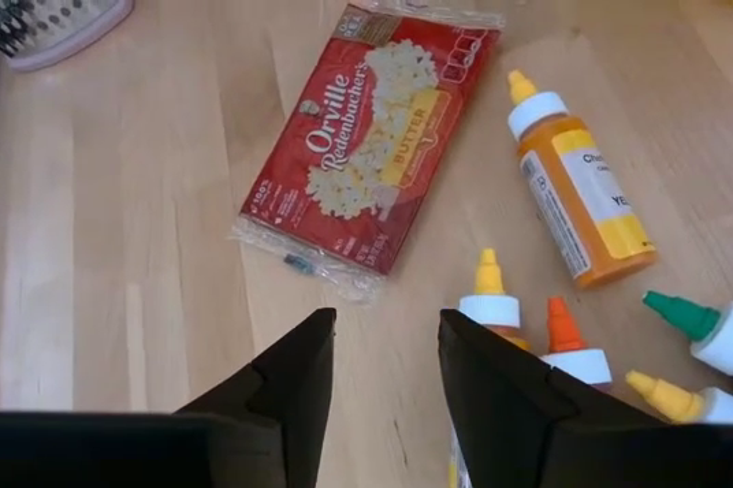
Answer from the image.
Which direction, right or left, do you sweep the green-capped bottle at column 722, row 328 to get it closer to the gripper, as the camera sees it? left
Once the picture is given a quarter turn to the right, is the red popcorn packet at column 367, row 144 positioned higher or lower than the orange-yellow bottle at column 580, row 198? higher
A time-of-flight sensor at the camera times light round trips. Which gives the longer round trip: the red popcorn packet at column 367, row 144 or the green-capped bottle at column 722, row 328? the red popcorn packet
Compared with the green-capped bottle at column 722, row 328, which side edge of the frame is the red popcorn packet at column 367, row 144 closer to, left or right? left
Would a depth camera at this viewpoint give the green-capped bottle at column 722, row 328 a lesser depth reading than the red popcorn packet at column 367, row 144? yes
